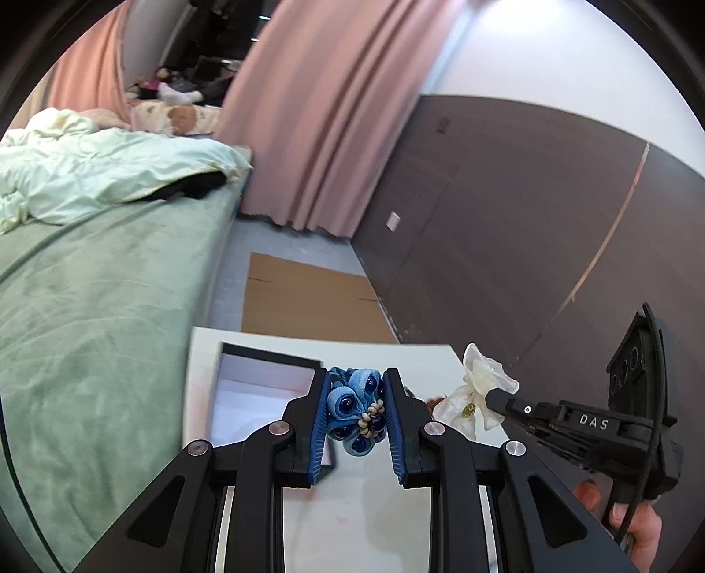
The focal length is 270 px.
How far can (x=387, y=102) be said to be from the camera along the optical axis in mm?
1252

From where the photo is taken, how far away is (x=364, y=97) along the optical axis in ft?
3.89

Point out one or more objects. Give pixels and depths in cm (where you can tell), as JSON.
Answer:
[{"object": "blue fabric bracelet", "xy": [355, 410]}, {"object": "white table", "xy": [353, 507], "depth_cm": 20.9}, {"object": "black box", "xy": [269, 359], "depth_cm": 25.4}]

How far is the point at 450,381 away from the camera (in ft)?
1.37

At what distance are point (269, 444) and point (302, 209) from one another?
64.36 inches

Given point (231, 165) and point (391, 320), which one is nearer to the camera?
point (231, 165)

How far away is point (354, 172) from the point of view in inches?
59.01

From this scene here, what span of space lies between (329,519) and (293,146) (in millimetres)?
1606

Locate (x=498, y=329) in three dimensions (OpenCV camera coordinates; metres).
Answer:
(0.451, 0.070, 0.768)

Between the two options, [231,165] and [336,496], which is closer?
[336,496]

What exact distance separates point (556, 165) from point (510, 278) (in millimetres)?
417

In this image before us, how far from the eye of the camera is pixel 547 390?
1.878ft

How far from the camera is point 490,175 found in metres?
0.85

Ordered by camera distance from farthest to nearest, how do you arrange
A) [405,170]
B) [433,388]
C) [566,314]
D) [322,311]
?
[405,170] → [322,311] → [566,314] → [433,388]

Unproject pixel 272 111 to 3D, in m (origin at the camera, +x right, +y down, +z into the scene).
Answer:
(-0.451, -1.067, 1.151)

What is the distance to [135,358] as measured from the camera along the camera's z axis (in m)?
0.22

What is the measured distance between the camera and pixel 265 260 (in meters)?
1.31

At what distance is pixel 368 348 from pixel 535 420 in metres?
0.28
